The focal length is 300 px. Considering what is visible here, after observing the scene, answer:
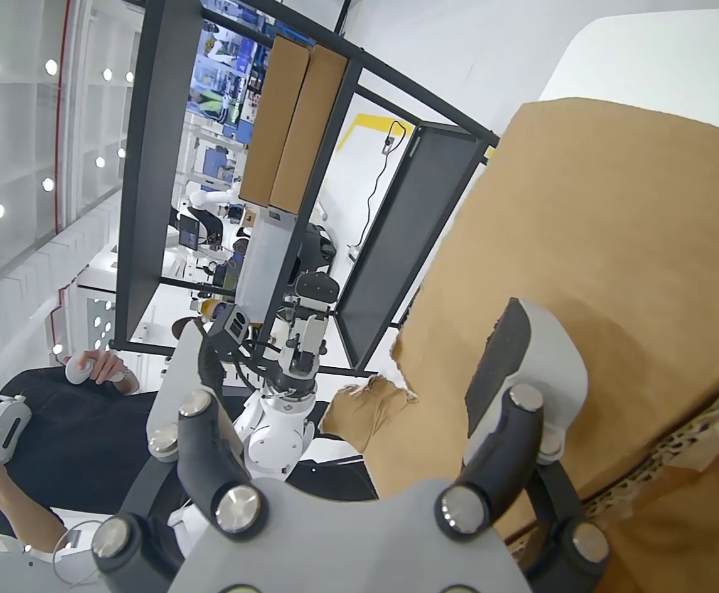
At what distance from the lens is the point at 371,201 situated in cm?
190.7

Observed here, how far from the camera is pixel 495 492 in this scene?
0.06 meters

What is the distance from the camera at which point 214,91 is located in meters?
3.29

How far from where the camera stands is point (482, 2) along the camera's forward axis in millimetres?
1381

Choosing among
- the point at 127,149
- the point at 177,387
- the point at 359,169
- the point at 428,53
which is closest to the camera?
the point at 177,387

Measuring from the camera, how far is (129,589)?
5.5cm

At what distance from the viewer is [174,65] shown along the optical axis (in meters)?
0.56

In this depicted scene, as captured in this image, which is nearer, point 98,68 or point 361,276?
point 361,276

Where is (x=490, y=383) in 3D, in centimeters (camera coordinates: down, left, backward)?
(2.6, -3.8, -8.7)

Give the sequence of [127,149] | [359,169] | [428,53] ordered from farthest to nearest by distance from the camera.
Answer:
[359,169], [428,53], [127,149]

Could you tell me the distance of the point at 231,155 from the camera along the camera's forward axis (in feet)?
12.00

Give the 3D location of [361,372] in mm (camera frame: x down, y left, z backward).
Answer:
(242, -7, -948)

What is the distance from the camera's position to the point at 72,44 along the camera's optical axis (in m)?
3.31

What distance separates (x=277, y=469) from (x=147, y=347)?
0.53 m

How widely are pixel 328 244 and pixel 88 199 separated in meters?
4.79

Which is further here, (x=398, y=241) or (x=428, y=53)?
(x=428, y=53)

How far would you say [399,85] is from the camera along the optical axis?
1.831ft

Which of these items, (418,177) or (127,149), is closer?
(127,149)

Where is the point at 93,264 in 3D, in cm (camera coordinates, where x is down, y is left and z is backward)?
(-41.7, 362.3, -410.0)

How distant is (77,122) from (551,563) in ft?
19.33

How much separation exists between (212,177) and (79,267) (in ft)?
7.44

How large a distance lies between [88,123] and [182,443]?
239.34 inches

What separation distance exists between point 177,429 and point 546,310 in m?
0.11
